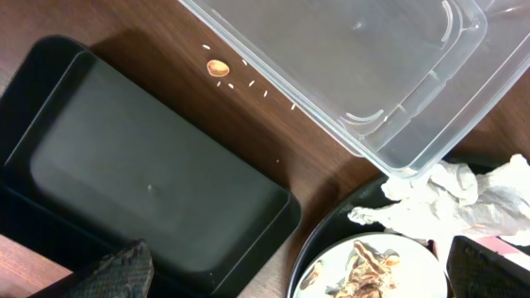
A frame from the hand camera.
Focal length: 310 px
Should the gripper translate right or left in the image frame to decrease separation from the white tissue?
right
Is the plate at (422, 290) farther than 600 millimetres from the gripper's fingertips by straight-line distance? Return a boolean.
false
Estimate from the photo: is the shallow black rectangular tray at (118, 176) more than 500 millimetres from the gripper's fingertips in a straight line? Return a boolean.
false
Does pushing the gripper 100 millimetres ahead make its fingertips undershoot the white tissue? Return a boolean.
true
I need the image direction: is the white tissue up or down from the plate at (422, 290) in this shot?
up
